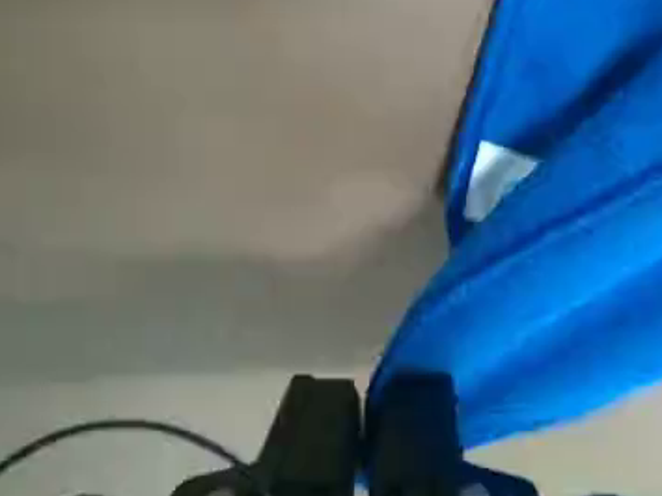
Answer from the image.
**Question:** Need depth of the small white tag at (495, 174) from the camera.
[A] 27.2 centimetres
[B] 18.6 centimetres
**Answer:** B

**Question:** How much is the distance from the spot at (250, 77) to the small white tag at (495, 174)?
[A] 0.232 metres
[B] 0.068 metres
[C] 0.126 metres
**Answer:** B

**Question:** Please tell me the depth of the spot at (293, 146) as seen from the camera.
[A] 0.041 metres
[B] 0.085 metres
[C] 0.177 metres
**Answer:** C

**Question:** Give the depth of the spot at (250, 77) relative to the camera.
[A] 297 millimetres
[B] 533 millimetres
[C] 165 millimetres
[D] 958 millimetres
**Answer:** C

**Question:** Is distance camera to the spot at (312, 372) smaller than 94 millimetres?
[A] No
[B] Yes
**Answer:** A

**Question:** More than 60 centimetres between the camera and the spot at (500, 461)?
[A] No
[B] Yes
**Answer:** A

